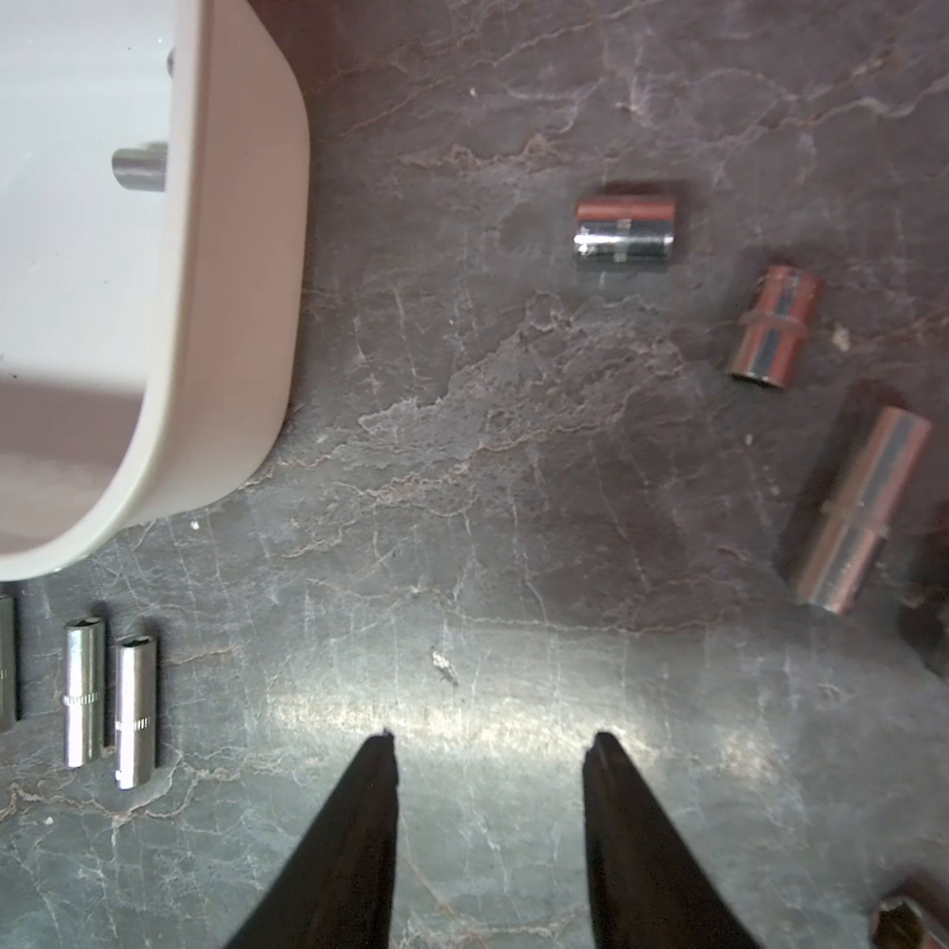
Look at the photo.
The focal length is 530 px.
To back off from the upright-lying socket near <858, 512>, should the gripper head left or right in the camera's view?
left
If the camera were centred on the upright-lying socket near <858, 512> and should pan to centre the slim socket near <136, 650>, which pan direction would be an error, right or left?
right
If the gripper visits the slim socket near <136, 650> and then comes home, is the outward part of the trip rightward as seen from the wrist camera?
no
